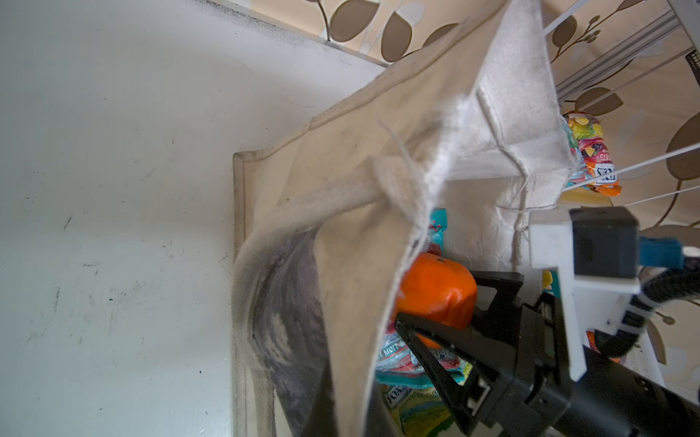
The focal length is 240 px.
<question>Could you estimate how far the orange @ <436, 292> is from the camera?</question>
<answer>19.2cm.</answer>
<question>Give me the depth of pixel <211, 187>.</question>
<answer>31.0cm.</answer>
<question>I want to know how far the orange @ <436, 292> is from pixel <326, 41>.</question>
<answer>51.1cm.</answer>
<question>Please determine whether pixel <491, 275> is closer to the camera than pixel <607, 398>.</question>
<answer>Nope.</answer>
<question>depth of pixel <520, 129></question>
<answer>14.0cm.</answer>
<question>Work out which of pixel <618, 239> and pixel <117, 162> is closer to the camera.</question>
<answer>Pixel <618, 239>.</answer>
